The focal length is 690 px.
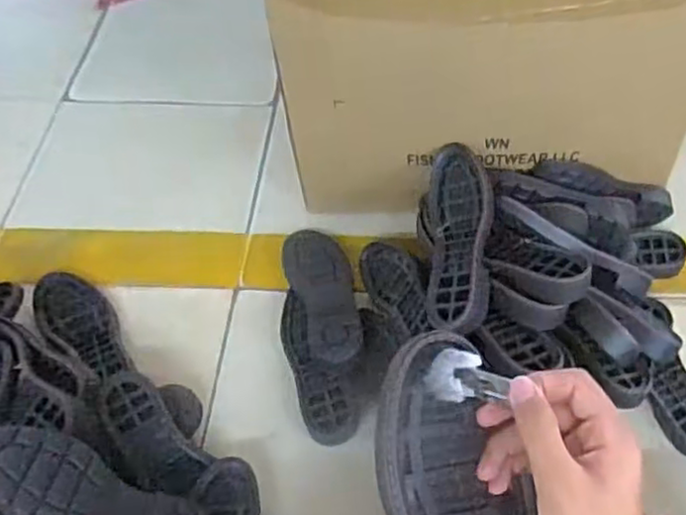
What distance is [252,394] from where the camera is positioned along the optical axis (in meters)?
1.007

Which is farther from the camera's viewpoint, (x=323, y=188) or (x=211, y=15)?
(x=211, y=15)

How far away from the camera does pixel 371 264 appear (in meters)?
1.080

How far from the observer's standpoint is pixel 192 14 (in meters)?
1.457

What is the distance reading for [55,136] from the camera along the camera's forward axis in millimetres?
1350

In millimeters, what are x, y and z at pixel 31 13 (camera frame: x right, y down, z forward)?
(-620, -498, 1508)

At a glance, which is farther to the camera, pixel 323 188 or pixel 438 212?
pixel 323 188

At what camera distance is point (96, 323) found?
3.574 feet

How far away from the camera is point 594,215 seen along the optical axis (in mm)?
954

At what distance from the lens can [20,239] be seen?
1226 mm

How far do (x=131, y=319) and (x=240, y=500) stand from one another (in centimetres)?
35.6

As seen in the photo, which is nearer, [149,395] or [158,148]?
[149,395]

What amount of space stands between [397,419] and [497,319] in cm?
50.6

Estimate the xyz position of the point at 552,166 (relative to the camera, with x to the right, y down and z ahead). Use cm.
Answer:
(31.1, -13.4, 97.7)

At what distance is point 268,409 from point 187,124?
1.955ft

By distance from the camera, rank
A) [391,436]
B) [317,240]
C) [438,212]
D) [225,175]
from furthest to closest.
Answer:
[225,175] → [317,240] → [438,212] → [391,436]

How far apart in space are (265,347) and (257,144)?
402mm

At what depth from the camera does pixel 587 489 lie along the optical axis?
33.7cm

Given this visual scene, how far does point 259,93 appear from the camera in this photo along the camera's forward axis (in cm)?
132.1

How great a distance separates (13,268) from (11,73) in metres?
0.430

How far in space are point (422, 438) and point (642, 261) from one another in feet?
2.504

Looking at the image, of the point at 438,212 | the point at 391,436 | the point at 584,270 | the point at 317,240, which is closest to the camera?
the point at 391,436

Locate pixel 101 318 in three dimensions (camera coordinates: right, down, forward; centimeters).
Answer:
(-34.7, 8.9, 109.0)
